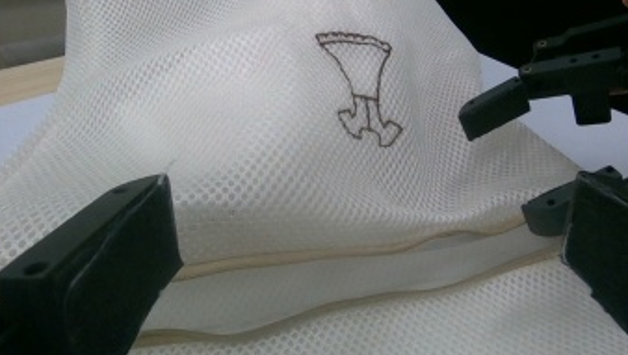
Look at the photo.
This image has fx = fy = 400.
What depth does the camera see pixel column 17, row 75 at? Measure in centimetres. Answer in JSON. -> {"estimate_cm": 32.6}
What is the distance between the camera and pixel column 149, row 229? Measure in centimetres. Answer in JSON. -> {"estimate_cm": 8.3}
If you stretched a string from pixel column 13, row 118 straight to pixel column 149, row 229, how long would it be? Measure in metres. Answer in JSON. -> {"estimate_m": 0.274}
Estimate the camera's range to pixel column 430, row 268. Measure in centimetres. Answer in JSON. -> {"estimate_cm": 21.5}
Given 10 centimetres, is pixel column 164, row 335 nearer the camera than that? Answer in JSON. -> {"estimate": false}
